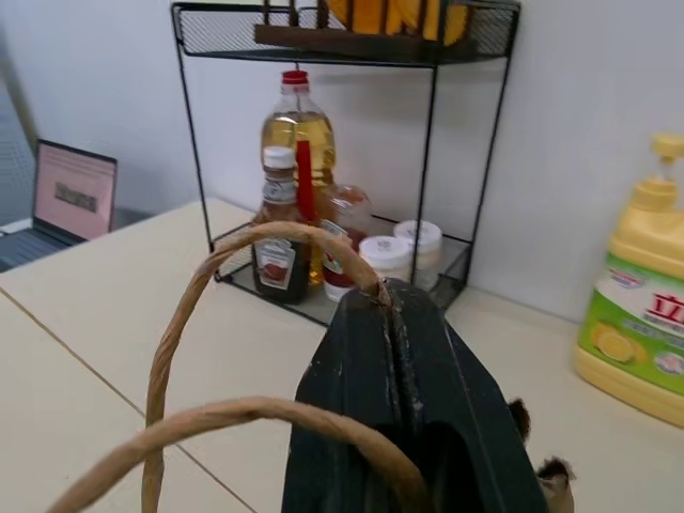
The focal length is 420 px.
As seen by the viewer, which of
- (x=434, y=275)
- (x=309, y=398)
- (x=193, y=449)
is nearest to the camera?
(x=309, y=398)

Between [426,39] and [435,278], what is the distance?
0.263 meters

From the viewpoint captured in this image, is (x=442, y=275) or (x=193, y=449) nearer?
(x=193, y=449)

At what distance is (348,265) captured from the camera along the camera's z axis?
8.9cm

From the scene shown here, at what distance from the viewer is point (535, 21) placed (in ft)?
1.374

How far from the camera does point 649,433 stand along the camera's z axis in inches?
15.17

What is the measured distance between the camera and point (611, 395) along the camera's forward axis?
42.4 cm

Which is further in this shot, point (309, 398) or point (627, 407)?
point (627, 407)

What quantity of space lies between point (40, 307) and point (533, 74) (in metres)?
0.645

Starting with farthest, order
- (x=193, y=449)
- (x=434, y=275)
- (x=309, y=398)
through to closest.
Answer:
(x=434, y=275) > (x=193, y=449) > (x=309, y=398)

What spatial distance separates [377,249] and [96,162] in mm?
772

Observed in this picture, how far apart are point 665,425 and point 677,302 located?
13.1 centimetres

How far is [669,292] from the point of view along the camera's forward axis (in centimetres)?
35.2

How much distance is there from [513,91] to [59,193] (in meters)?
1.038

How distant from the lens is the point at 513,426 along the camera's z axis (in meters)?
0.060

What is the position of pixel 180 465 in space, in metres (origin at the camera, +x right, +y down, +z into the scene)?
(-0.129, 0.173, 0.343)

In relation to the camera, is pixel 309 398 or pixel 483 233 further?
pixel 483 233

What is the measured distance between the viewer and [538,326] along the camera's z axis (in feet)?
1.698

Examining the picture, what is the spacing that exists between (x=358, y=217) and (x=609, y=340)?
0.925 feet

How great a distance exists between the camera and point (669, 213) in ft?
1.171

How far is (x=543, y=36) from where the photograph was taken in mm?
420

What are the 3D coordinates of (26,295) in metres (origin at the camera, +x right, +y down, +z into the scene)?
(-0.415, 0.054, 0.554)

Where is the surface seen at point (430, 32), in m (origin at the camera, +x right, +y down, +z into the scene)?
(0.078, -0.188, 0.351)
